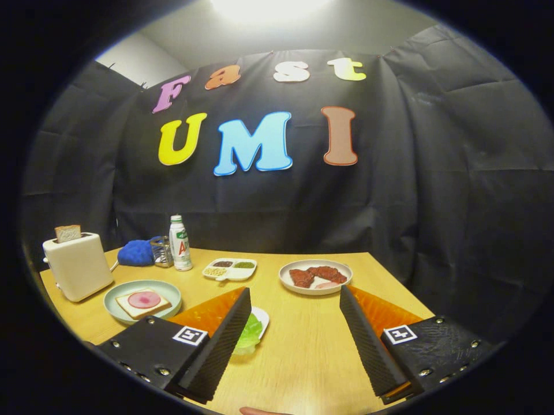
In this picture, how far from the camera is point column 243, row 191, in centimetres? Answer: 64.5
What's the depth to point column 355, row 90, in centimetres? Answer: 55.3
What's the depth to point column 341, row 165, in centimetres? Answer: 58.9
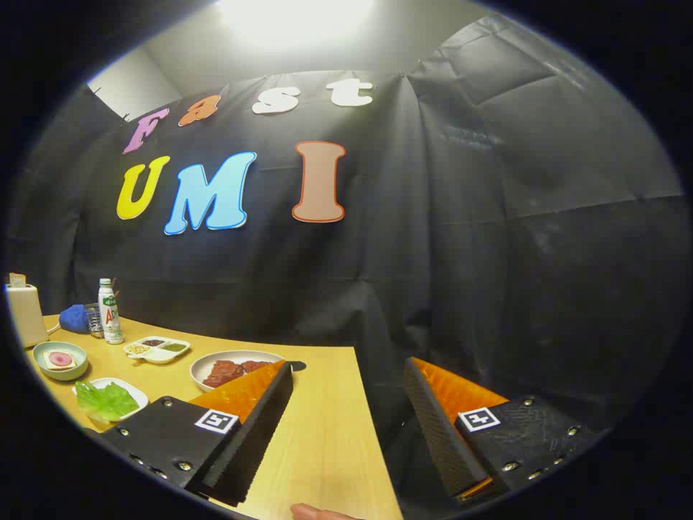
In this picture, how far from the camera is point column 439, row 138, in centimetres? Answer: 57.5
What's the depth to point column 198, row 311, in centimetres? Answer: 59.7
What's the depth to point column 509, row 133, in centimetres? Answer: 47.1
